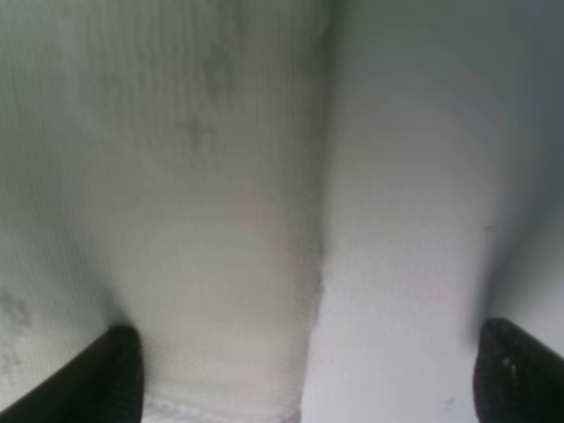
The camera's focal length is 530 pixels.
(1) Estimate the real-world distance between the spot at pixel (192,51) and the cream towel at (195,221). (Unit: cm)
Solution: 3.4cm.
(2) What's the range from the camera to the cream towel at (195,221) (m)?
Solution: 0.109m.
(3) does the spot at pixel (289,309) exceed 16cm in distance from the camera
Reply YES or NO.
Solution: NO.
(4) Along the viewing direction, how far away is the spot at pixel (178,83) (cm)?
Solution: 9.6cm.
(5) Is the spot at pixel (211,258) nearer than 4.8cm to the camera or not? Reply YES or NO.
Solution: NO.
